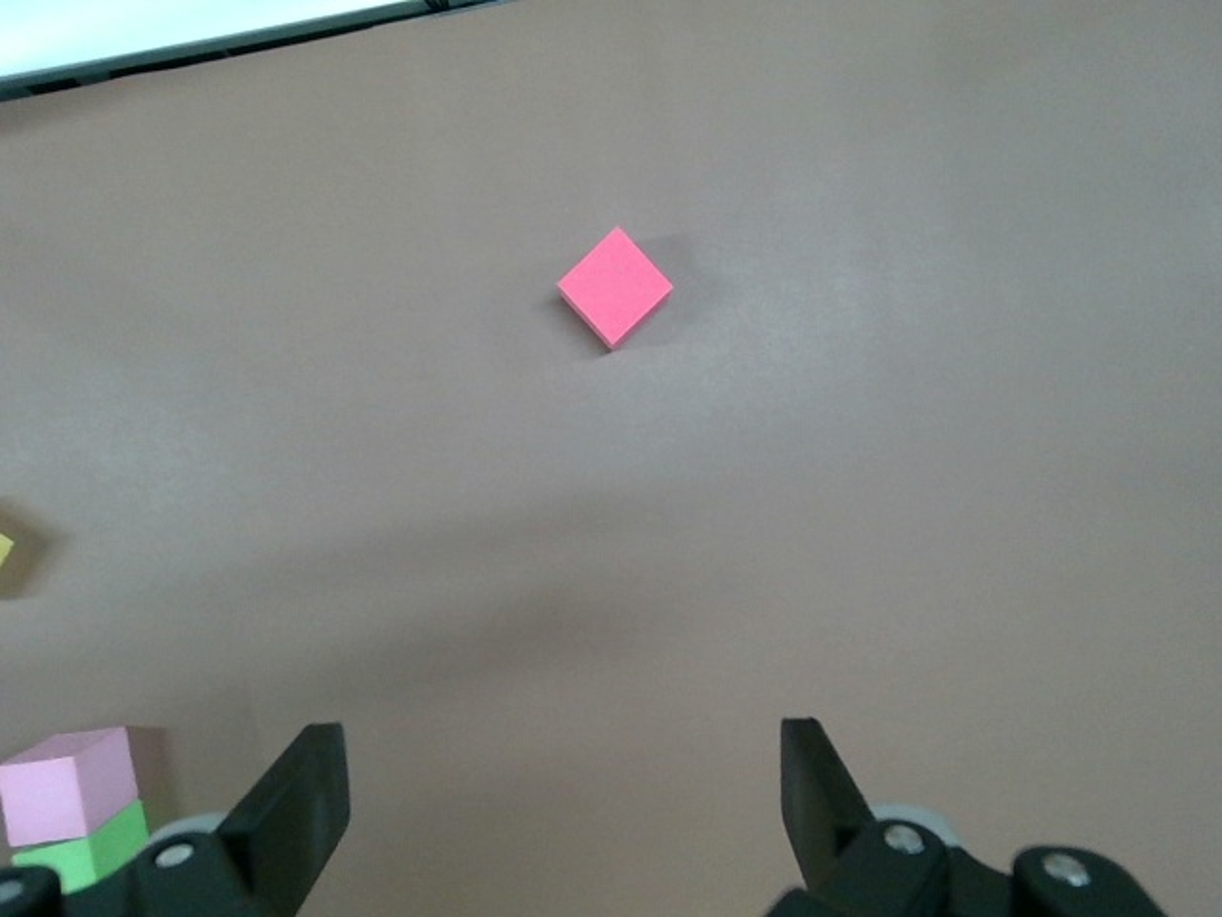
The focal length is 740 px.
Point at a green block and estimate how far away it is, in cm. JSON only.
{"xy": [83, 860], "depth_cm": 55.3}
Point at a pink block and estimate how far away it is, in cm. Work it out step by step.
Position in the image: (613, 287)
Endpoints: (585, 318), (647, 256)
Size in pixels = sqrt((647 - 585)^2 + (318 - 256)^2) = 88 px
Actual size ≈ 6.2 cm
Depth = focal length * actual size / size in pixels = 740 * 6.2 / 88 = 52.1 cm
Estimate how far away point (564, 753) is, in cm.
61.1
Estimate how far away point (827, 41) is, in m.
0.567
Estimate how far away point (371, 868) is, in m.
0.622
